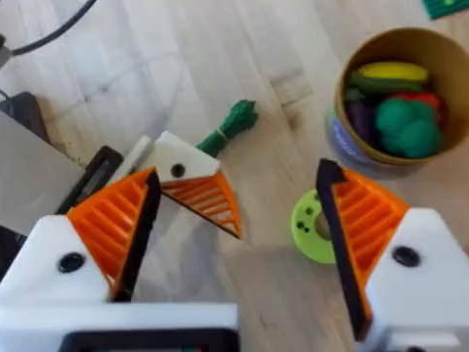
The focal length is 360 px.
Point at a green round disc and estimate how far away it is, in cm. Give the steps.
Pixel: (313, 227)
Opposite edges: (300, 197), (317, 262)
Apparent size = sqrt((317 - 300)**2 + (262 - 197)**2) = 67 px
True size ~ 7.5 cm
Distance from the camera = focal length * true size / apparent size = 360 * 7.5 / 67 = 40.3 cm
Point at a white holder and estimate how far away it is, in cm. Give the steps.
Pixel: (173, 160)
Opposite edges: (152, 149), (199, 176)
Apparent size = sqrt((199 - 152)**2 + (176 - 149)**2) = 54 px
True size ~ 4.1 cm
Distance from the camera = focal length * true size / apparent size = 360 * 4.1 / 54 = 27.3 cm
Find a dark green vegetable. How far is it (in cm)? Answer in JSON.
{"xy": [230, 124], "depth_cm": 42.6}
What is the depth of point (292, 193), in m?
0.433
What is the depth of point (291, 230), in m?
0.424
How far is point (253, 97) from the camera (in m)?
0.458
